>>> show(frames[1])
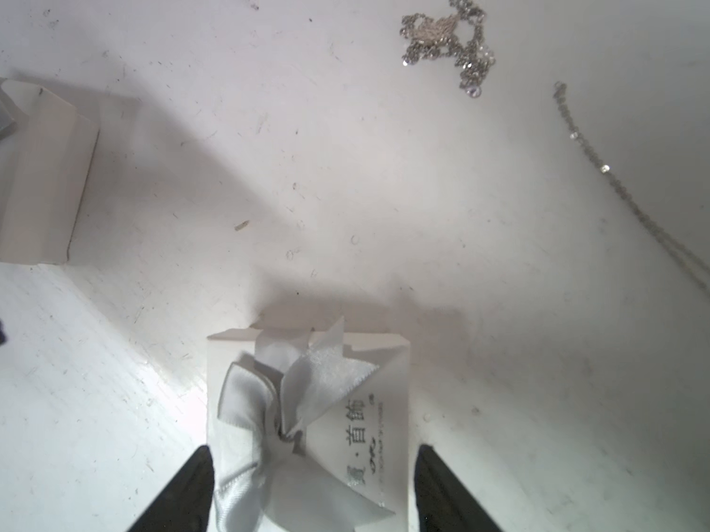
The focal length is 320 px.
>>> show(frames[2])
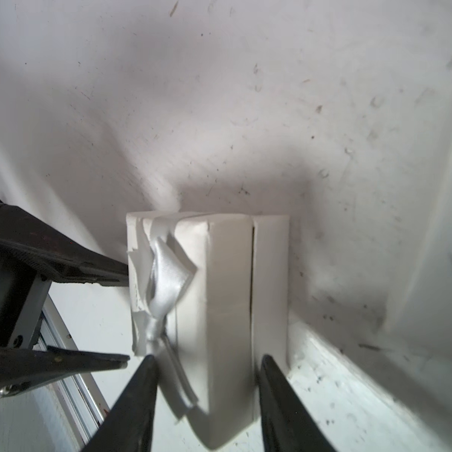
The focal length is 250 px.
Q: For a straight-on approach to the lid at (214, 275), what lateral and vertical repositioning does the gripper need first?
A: Right 0.2cm / up 3.8cm.
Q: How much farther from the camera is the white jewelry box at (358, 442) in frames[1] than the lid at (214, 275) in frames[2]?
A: 3.5cm.
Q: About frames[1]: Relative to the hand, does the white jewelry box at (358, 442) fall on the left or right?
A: Right.
